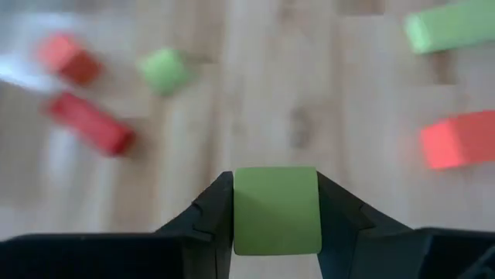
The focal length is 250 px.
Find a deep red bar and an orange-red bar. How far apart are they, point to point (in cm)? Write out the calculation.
Deep red bar: pixel (89, 125), depth: about 20.2 cm
Orange-red bar: pixel (459, 140), depth: about 14.7 cm
Gap across the image: about 25.5 cm
Depth gap = 20.2 - 14.7 = 5.5 cm
Total distance = sqrt(gap across the image^2 + depth gap^2) = sqrt(25.5^2 + 5.5^2) = 26.1 cm
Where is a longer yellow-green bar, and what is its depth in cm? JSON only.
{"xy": [452, 25], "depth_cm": 18.1}
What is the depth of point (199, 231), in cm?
6.0
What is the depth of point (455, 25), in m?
0.181
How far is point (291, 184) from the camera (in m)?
0.086
